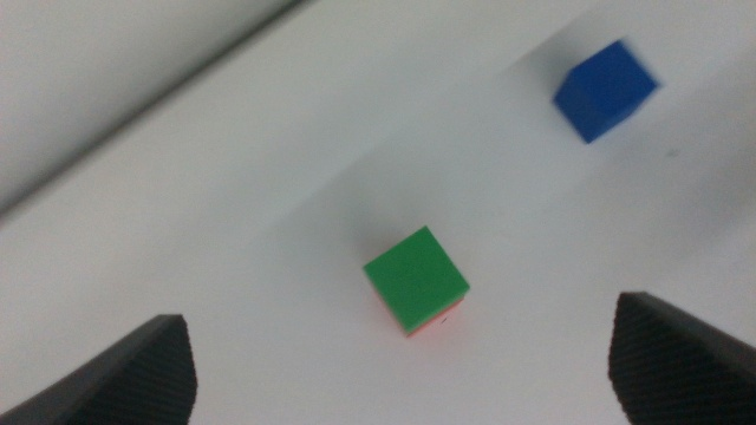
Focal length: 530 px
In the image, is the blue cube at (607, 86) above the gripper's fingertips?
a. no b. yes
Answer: b. yes
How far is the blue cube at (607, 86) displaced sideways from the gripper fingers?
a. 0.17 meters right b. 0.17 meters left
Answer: a. 0.17 meters right
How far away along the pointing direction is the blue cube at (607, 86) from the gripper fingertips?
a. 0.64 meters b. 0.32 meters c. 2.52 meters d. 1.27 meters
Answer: b. 0.32 meters
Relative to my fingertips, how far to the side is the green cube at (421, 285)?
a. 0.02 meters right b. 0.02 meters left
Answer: a. 0.02 meters right
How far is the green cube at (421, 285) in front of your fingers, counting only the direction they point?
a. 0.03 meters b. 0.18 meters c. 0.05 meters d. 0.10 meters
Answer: b. 0.18 meters
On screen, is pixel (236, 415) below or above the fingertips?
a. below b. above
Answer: a. below
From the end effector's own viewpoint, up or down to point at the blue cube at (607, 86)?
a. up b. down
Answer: a. up
